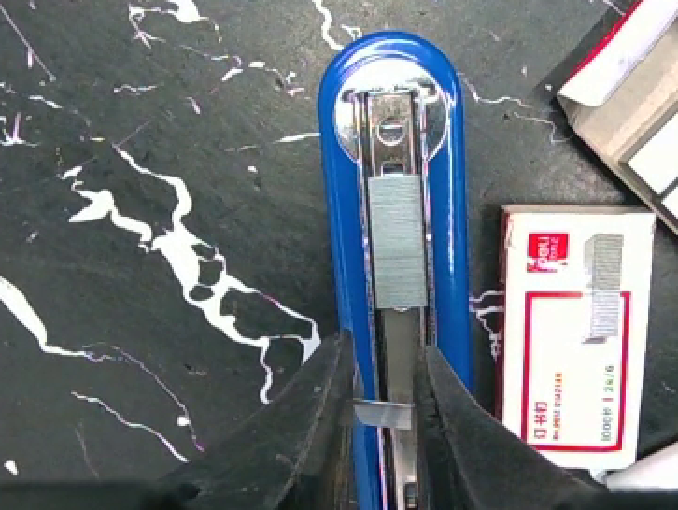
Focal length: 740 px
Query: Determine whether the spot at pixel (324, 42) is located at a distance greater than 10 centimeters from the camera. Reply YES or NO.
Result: YES
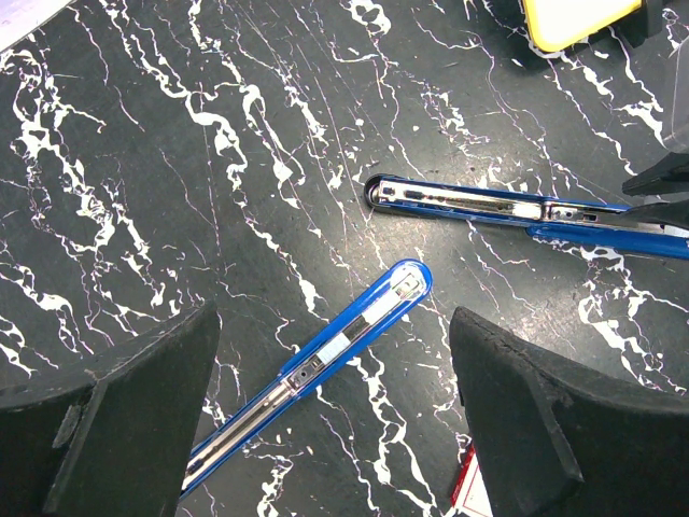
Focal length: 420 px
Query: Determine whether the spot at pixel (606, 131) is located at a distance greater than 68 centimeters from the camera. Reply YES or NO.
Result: NO
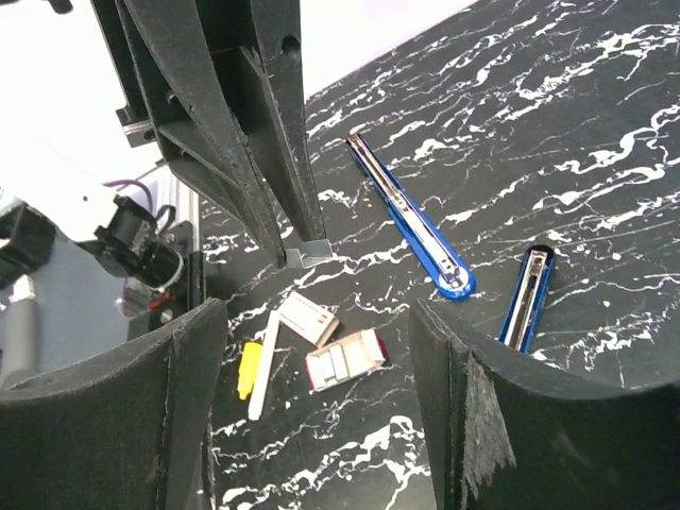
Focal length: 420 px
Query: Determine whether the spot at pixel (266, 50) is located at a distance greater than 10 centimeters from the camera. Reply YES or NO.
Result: YES
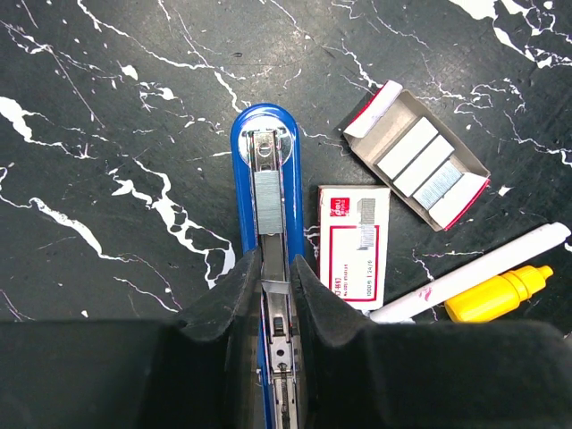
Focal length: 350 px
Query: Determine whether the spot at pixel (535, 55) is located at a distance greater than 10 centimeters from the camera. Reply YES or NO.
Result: YES
